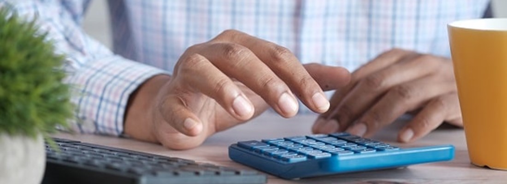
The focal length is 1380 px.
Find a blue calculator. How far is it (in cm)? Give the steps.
Location: (330, 155)
Endpoints: (228, 155), (454, 153)
Apparent span = √((454 − 228)² + (155 − 153)²) = 226 px
True span ≈ 14.5 cm
Distance = focal length × true span ÷ apparent span = 1380 × 14.5 ÷ 226 = 88.5 cm
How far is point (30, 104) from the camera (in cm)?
69.3
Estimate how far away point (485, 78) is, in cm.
89.6
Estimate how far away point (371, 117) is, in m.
1.09
